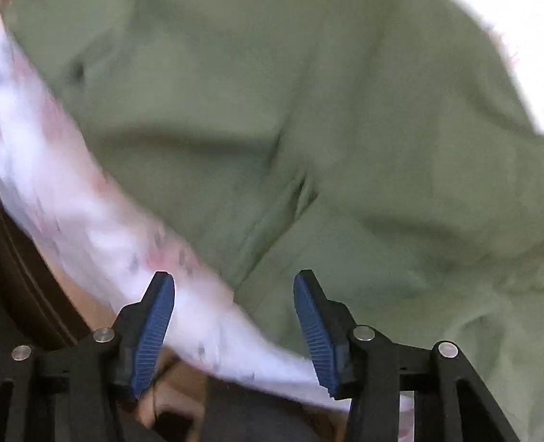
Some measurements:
* **further back: point (171, 91) or point (200, 316):** point (200, 316)
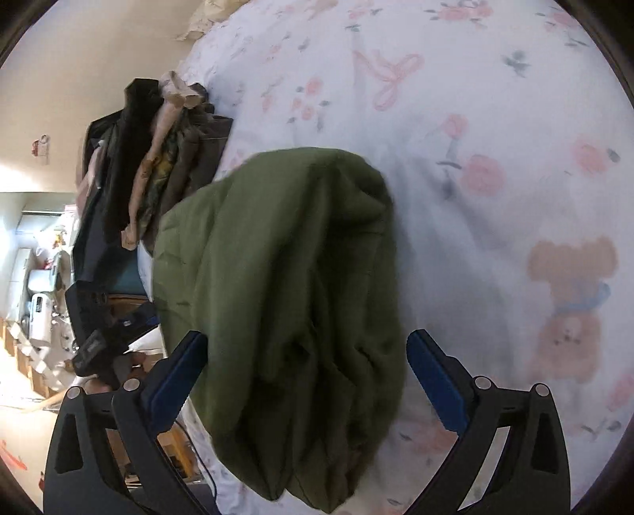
* **further back: point (121, 234) or point (466, 258):** point (121, 234)
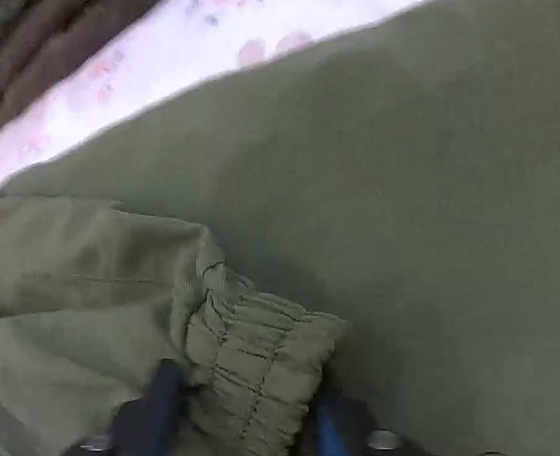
* **further back: point (441, 0) or point (93, 36):** point (93, 36)
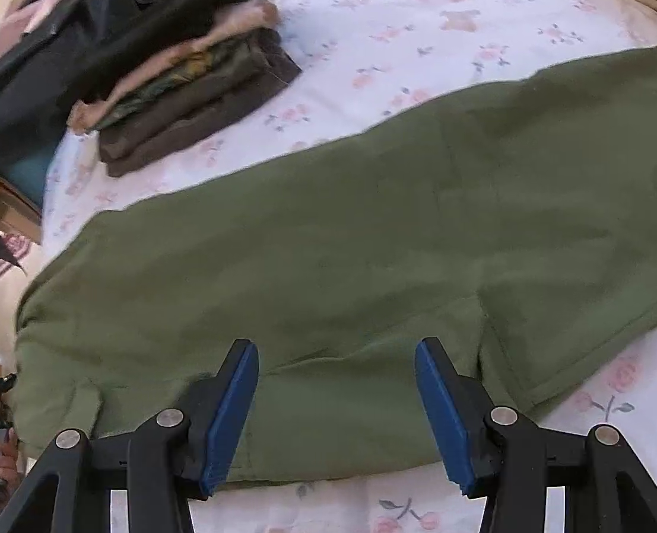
* **further back: point (40, 188) or point (332, 60):** point (40, 188)
